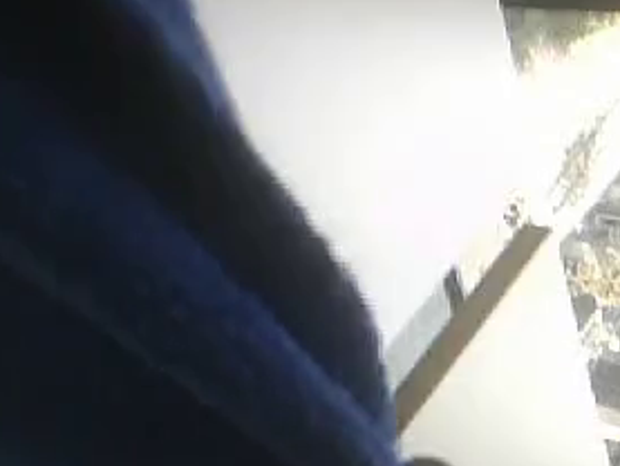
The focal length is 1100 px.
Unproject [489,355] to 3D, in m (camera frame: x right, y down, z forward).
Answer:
(0.117, 0.079, 0.711)

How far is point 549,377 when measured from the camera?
0.79 meters

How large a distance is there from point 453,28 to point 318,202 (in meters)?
0.14

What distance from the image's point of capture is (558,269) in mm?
771

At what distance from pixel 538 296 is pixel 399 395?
163 mm

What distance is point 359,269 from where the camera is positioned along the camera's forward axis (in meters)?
0.58

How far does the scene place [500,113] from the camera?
67.0 centimetres

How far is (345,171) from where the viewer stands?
558 mm

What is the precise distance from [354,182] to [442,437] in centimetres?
20.2

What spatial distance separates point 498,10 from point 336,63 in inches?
6.12

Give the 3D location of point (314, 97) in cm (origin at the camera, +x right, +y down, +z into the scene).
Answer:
(0.2, -6.5, 52.9)

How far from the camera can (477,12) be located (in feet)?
2.07

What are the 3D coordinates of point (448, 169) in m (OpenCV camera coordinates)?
(0.080, -0.037, 0.632)

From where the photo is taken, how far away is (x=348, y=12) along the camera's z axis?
540 mm

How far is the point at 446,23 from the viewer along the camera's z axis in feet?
1.99

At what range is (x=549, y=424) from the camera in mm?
798

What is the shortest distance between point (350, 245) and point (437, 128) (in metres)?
0.10
